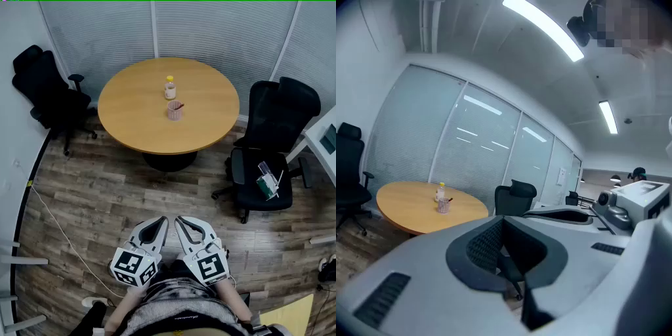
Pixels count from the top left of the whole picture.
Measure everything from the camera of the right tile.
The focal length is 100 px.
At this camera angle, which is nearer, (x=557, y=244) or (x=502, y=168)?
(x=557, y=244)

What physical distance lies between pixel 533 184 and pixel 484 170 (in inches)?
42.96

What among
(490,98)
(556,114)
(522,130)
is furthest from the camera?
(556,114)

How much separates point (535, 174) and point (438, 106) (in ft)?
6.915

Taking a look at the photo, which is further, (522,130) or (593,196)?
(593,196)

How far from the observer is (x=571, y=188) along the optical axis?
2958 millimetres

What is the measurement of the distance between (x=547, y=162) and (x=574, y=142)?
155.8cm

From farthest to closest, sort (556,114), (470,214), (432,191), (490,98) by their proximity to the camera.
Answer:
(556,114), (490,98), (432,191), (470,214)

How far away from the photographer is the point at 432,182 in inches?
47.69

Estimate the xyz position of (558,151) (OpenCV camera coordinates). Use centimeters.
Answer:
(138.9, -43.1, 234.2)

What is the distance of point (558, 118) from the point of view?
2.270 meters

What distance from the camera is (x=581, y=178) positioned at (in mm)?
3146

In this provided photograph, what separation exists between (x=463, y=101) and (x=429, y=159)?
38.66 inches

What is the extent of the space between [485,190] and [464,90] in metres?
1.651

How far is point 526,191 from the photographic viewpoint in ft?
3.227

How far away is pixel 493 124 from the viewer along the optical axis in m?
1.532

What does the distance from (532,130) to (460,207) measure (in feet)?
5.982

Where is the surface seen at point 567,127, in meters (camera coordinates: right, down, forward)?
(1.841, -1.178, 2.482)

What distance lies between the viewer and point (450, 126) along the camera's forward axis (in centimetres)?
124.4

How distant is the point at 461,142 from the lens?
1.344m

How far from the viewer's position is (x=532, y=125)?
74.09 inches

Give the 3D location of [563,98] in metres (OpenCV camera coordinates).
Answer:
(1.643, -1.941, 2.166)

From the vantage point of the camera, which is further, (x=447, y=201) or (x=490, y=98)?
(x=490, y=98)
